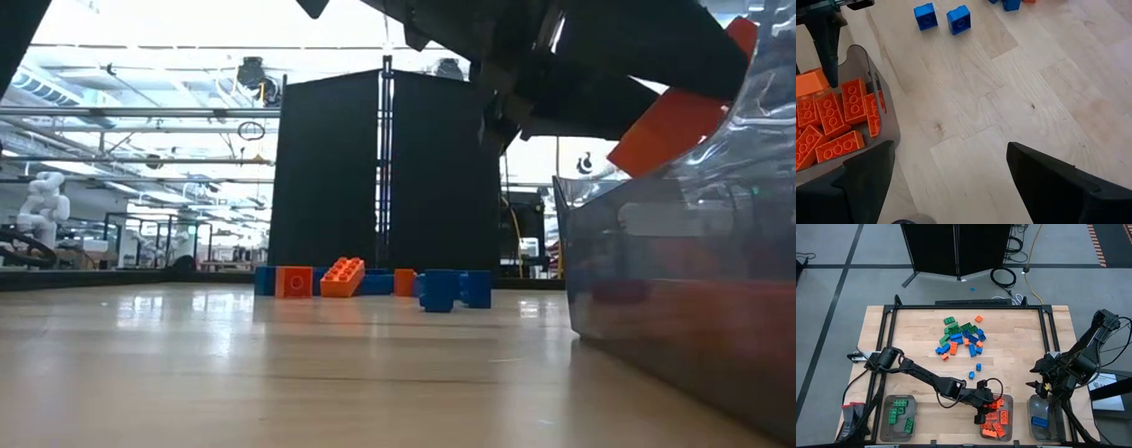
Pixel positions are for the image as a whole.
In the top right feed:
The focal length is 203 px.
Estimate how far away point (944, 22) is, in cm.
34.0
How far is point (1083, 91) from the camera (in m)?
0.265
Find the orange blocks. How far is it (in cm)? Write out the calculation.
Pixel: (828, 124)
Endpoints: (820, 118), (843, 110)
Span in the image = √((843 − 820)² + (118 − 110)²) = 24 px
Physical span ≈ 3.6 cm
Depth = focal length × physical span / span in the image = 203 × 3.6 / 24 = 30.5 cm
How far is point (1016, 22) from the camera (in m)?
0.315
